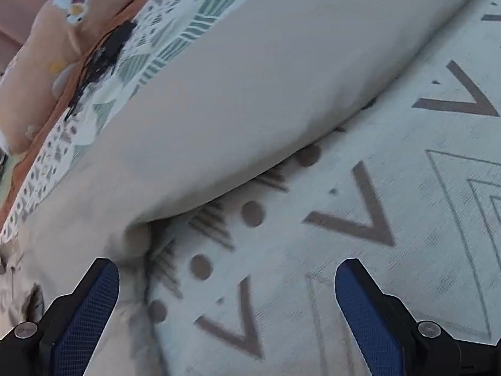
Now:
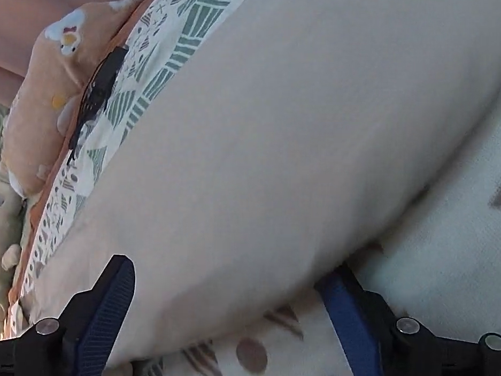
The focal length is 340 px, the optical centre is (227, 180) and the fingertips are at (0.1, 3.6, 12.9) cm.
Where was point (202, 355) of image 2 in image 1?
[210, 221]
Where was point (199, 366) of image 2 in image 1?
[209, 232]
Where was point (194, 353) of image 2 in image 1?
[200, 220]
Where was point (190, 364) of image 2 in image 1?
[200, 231]
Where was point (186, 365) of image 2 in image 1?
[196, 233]
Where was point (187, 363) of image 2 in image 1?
[197, 231]
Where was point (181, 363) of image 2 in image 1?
[192, 233]
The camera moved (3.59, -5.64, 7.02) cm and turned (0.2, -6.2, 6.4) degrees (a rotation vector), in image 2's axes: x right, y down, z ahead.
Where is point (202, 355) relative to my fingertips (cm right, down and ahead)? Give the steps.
Match in image 1: (210, 221)
Lens distortion: too large to triangulate
Estimated depth ≈ 13.5 cm
Right of the camera ≈ -1.1 cm
Down from the camera ≈ 7.7 cm
Offset = (right, down, depth) - fingertips = (-1.1, 7.7, 13.5) - (0.1, 3.6, 12.9) = (-1.2, 4.1, 0.6) cm
Would closing now pinch that exact spot? no
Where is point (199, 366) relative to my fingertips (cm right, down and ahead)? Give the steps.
Match in image 1: (209, 232)
Lens distortion: too large to triangulate
Estimated depth ≈ 13.4 cm
Right of the camera ≈ -1.3 cm
Down from the camera ≈ 8.3 cm
Offset = (right, down, depth) - fingertips = (-1.3, 8.3, 13.4) - (0.1, 3.6, 12.9) = (-1.4, 4.7, 0.5) cm
Would closing now pinch that exact spot? no
